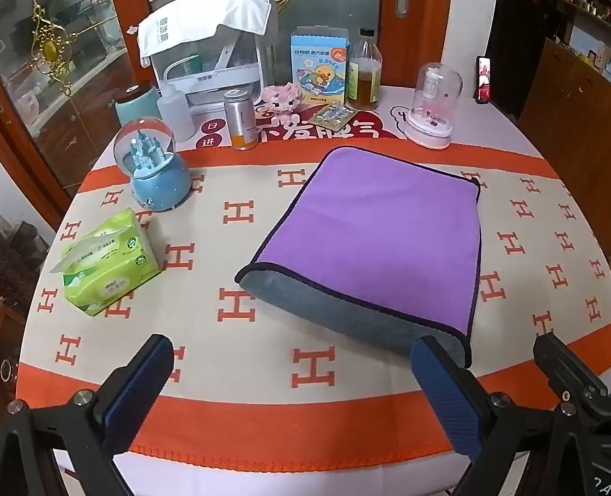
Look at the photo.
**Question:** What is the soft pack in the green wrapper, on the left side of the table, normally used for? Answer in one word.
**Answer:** Wiping

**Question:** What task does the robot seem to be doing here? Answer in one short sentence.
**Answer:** It seems to be folding or spreading out a cloth on the table.

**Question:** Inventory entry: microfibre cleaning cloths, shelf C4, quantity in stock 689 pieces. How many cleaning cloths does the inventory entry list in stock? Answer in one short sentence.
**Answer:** The entry lists 689 pieces in stock.

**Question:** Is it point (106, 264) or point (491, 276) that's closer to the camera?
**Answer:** Point (106, 264).

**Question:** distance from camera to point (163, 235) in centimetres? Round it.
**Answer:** Around 40 centimeters.

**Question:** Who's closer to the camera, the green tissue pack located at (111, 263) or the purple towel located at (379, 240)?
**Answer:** The green tissue pack.

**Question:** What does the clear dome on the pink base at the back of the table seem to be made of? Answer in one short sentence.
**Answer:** It seems to be made of clear glass or plastic.

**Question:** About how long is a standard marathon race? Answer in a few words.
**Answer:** About 42.2 kilometres

